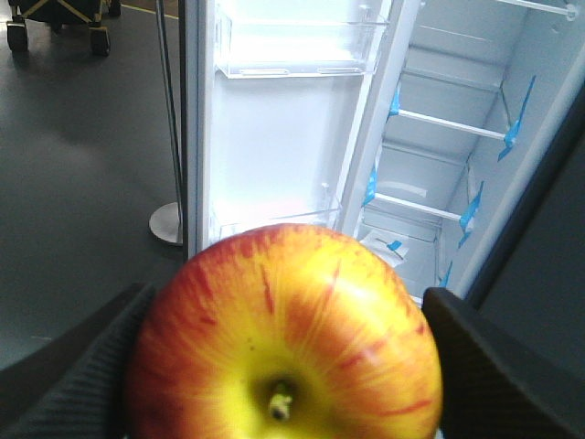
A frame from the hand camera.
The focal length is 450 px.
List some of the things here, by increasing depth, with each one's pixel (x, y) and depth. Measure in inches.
white open refrigerator: [414, 131], 58.7 in
metal stand: [165, 222], 77.7 in

